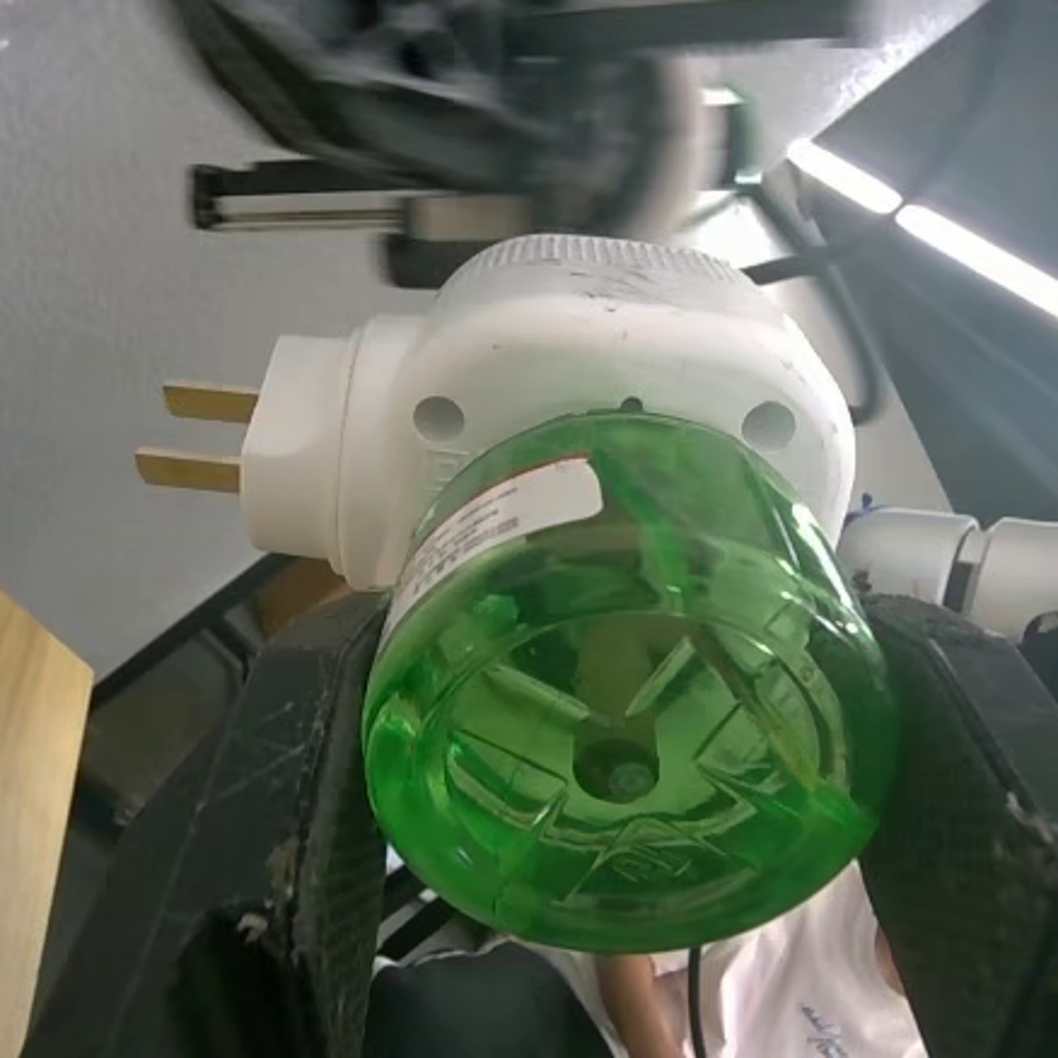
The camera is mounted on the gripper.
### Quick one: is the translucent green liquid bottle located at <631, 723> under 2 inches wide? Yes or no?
yes

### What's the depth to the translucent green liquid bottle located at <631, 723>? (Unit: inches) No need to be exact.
3 inches

